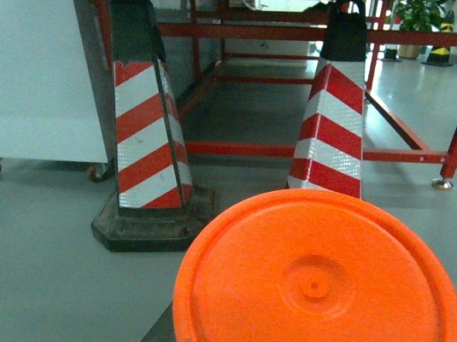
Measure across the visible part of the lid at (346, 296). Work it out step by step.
Real size ≈ 5.2 cm
Edge pixels: (174, 296), (456, 296)
Size in the image = 456 - 174 = 282 px
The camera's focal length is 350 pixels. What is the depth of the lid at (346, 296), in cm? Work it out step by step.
Depth = focal length * real size / size in the image = 350 * 5.2 / 282 = 6.5 cm
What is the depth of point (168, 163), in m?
0.957
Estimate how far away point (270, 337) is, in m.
0.061
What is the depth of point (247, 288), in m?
0.062
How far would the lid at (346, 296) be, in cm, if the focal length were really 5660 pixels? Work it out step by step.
Depth = focal length * real size / size in the image = 5660 * 5.2 / 282 = 104.4 cm
